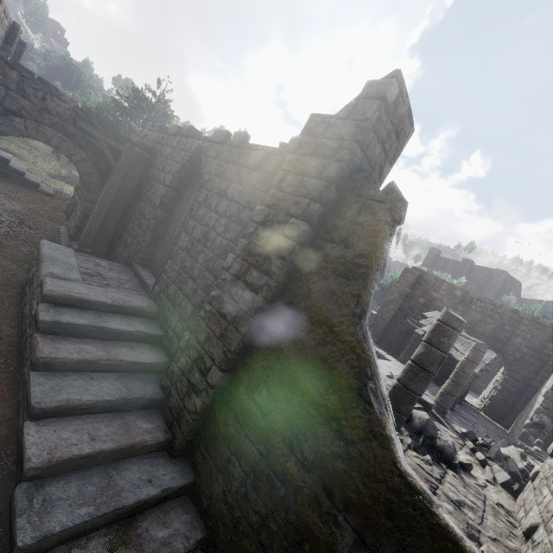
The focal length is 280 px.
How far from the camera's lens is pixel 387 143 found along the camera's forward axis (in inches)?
188

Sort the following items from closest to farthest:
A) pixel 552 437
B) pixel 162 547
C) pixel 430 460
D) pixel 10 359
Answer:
pixel 162 547
pixel 10 359
pixel 430 460
pixel 552 437

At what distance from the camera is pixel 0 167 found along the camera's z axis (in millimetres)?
14398

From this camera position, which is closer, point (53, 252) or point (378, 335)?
point (53, 252)

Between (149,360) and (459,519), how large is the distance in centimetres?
660

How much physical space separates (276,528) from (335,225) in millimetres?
4369

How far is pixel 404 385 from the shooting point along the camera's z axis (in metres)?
5.68

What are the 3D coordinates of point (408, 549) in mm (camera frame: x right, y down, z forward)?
(1314, 2728, 2758)

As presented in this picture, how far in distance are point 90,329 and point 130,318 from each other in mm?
1116

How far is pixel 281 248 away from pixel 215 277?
2.01 metres

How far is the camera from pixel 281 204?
4.91 meters

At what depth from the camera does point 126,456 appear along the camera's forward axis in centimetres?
442

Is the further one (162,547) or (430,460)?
(430,460)

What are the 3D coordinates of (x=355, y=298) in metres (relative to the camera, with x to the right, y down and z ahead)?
(1.10, 0.31, 3.86)

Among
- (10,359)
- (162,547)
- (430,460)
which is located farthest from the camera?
(430,460)

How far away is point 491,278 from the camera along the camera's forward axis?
36875mm

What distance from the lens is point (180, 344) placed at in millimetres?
5539

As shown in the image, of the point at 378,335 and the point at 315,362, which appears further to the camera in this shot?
the point at 378,335

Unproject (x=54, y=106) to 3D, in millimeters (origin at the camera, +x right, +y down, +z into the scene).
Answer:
(-6444, -4936, 8039)

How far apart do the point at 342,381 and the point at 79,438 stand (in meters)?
3.89

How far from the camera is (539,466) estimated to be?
23.1 ft

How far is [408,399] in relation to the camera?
5621mm

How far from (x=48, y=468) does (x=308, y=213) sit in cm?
501
